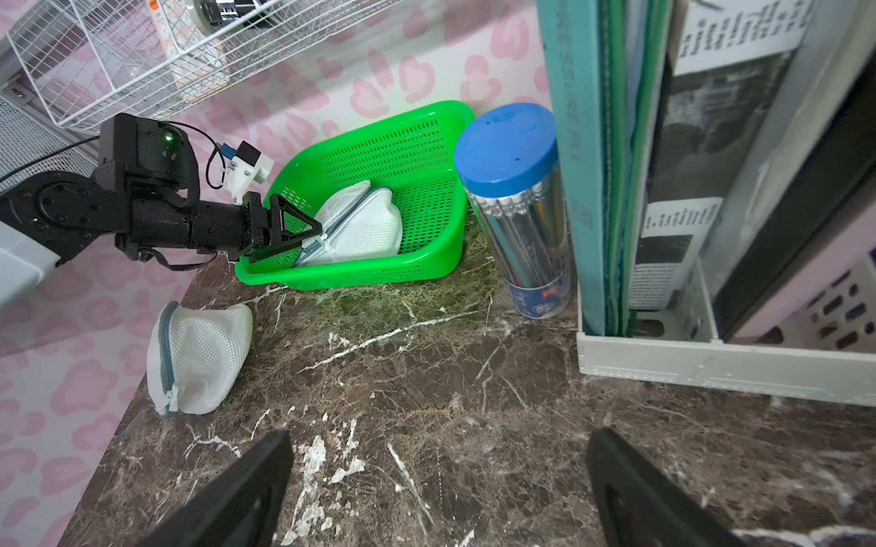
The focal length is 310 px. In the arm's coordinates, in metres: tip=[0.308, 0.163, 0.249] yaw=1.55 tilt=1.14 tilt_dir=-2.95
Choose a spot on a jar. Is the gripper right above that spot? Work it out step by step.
Jar: at (517, 213)
Where the gripper would land: (544, 492)
Gap right in the image ~ 0.034 m (measured in the arm's xy plane; from this camera angle, the point appears left of the landing spot)
Gap up in the image ~ 0.140 m
Image right, in the arm's axes = (cos(yaw), sin(yaw)) = (cos(1.55), sin(1.55)) = (0.021, 1.000)
Image up, in the arm's axes = (-sin(yaw), cos(yaw)) = (-1.000, 0.021)
Move = gap right * image right + gap up * image up = 0.034 * (0.021, 1.000) + 0.140 * (-1.000, 0.021) = (-0.139, 0.037) m
Goal = tip + move = (0.308, 0.163) + (-0.139, 0.037) = (0.169, 0.200) m
Distance to move = sqrt((-0.139)**2 + 0.037**2) = 0.144 m
Lined up (within 0.02 m)? 0.144 >= 0.02, so no
